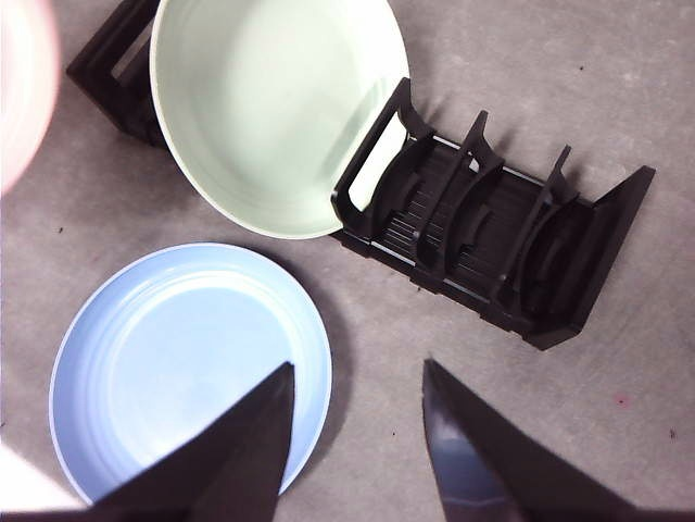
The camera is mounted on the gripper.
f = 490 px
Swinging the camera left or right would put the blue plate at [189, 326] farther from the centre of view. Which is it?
right

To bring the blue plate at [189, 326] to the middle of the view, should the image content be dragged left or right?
right

